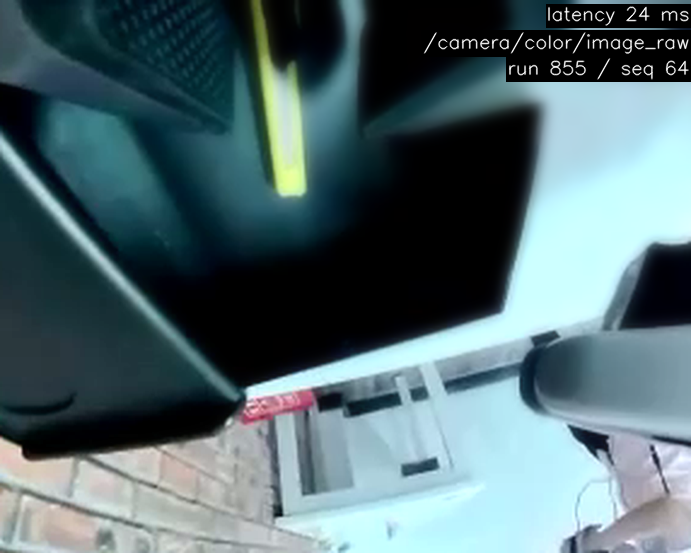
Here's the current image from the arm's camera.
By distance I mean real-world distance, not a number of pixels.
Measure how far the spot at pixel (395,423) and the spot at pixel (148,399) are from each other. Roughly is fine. about 77 inches
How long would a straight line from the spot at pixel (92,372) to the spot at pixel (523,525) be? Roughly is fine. about 79 inches
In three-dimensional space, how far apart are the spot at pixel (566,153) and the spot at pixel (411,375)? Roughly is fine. about 72 inches
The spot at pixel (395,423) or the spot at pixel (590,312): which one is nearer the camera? the spot at pixel (590,312)
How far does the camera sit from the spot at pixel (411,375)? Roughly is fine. about 75 inches
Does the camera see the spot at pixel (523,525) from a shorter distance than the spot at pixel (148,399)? no
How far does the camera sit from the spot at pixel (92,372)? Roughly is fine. about 4 inches
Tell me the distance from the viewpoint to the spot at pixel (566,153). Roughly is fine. about 8 inches
